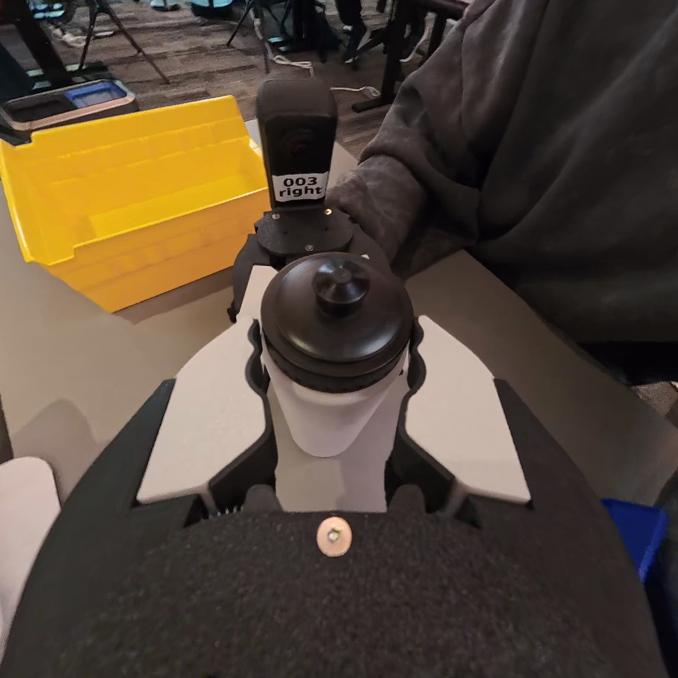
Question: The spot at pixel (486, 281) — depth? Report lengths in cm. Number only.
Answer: 41.1

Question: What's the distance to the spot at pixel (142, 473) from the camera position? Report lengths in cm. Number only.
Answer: 6.2

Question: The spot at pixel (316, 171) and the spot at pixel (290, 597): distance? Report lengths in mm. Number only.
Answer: 215

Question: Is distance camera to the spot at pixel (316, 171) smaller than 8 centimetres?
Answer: Nope

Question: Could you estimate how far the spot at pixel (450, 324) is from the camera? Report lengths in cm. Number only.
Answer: 36.9

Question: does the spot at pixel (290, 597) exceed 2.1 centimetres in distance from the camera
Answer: Yep

